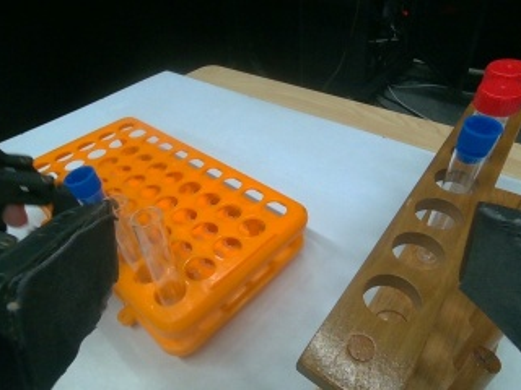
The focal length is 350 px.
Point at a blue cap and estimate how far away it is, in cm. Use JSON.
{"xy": [481, 130], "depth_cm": 15.9}
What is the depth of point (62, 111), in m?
1.009
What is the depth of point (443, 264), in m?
0.153
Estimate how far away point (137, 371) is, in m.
0.216
